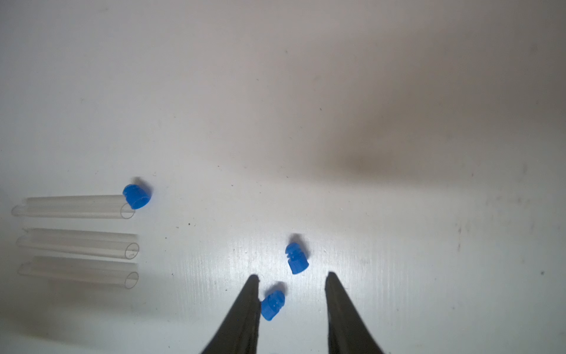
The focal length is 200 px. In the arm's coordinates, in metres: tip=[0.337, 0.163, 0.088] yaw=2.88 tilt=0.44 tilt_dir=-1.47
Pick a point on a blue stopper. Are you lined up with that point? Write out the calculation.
Blue stopper: at (297, 258)
Going straight down, the gripper lands at: (303, 230)
Gap right in the picture ~ -0.004 m
Gap up in the picture ~ -0.019 m
Picture right, in the arm's axes = (cos(yaw), sin(yaw)) = (cos(2.88), sin(2.88)) = (-0.966, 0.259)
Picture up, in the arm's axes = (-sin(yaw), cos(yaw)) = (-0.259, -0.966)
Move = gap right * picture right + gap up * picture up = -0.004 * (-0.966, 0.259) + (-0.019) * (-0.259, -0.966) = (0.009, 0.017) m
New position = tip + move = (0.337, 0.163) + (0.009, 0.017) = (0.346, 0.180) m
Length of the move = sqrt(0.009**2 + 0.017**2) = 0.019 m
Lined up (within 0.02 m)? 0.019 < 0.02, so yes
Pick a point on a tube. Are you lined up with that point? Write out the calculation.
Tube: at (110, 245)
Going straight down, the gripper lands at: (303, 230)
Gap right in the picture ~ -0.205 m
Gap up in the picture ~ -0.027 m
Picture right, in the arm's axes = (cos(yaw), sin(yaw)) = (cos(2.88), sin(2.88)) = (-0.966, 0.259)
Picture up, in the arm's axes = (-sin(yaw), cos(yaw)) = (-0.259, -0.966)
Move = gap right * picture right + gap up * picture up = -0.205 * (-0.966, 0.259) + (-0.027) * (-0.259, -0.966) = (0.205, -0.027) m
New position = tip + move = (0.337, 0.163) + (0.205, -0.027) = (0.542, 0.136) m
Length of the move = sqrt(0.205**2 + (-0.027)**2) = 0.207 m
Lined up (within 0.02 m)? 0.207 >= 0.02, so no
